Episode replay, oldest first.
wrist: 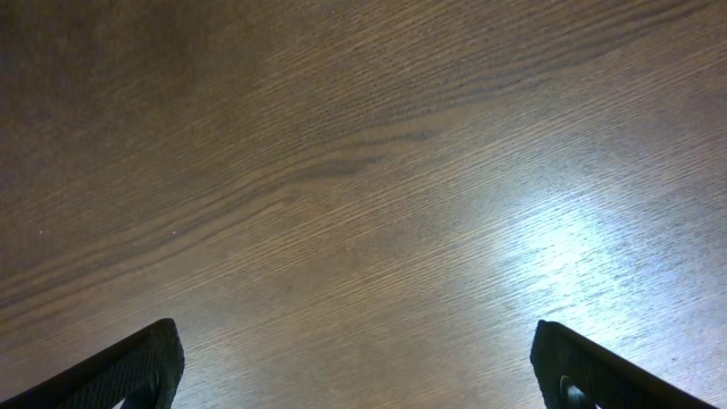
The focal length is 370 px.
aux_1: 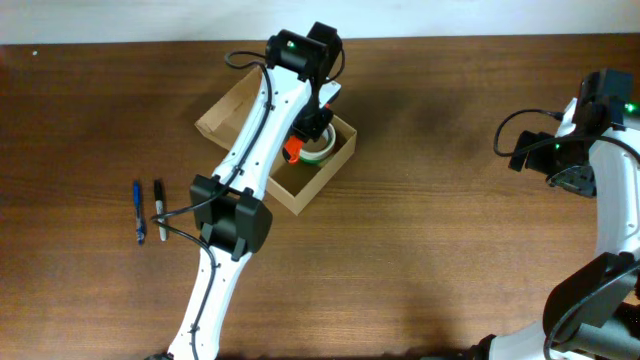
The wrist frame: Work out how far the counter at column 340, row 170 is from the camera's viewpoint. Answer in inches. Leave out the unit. 9.2
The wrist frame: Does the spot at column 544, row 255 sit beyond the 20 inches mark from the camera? No.
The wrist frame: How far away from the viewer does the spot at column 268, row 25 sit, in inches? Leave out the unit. 8.3
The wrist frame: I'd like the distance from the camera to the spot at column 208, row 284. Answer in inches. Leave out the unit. 10.0
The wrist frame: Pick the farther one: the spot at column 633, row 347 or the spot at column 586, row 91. spot at column 633, row 347
